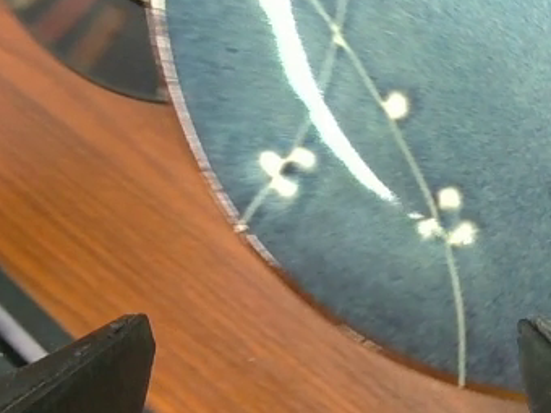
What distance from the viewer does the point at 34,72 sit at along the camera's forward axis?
290 mm

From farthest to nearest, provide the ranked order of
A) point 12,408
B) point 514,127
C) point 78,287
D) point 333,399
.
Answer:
1. point 78,287
2. point 333,399
3. point 514,127
4. point 12,408

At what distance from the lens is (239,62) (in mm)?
181

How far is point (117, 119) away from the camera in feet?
0.88

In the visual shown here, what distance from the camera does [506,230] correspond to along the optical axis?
0.563ft

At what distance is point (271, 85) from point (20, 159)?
0.16m

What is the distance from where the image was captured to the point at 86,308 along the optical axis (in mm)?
287

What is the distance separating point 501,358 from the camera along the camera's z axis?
0.17 metres

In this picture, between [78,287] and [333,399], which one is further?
[78,287]

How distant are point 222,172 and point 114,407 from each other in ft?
0.25

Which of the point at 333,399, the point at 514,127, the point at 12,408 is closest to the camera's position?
the point at 12,408

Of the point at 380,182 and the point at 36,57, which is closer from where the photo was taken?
the point at 380,182

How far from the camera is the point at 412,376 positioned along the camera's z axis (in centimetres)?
21.3

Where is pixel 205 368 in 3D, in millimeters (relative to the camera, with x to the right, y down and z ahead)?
(-28, 66, 257)

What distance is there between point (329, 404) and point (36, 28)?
6.97 inches

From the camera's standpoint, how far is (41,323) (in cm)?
30.6

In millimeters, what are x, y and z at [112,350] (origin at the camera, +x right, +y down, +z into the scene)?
(-32, 29, 127)

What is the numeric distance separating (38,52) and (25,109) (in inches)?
1.01

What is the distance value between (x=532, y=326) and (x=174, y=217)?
158mm

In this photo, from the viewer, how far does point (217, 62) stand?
0.18 m

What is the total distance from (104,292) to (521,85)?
7.58 inches

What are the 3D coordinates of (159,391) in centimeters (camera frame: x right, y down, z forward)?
(-4.9, 7.8, 27.0)

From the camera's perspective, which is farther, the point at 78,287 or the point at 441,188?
the point at 78,287
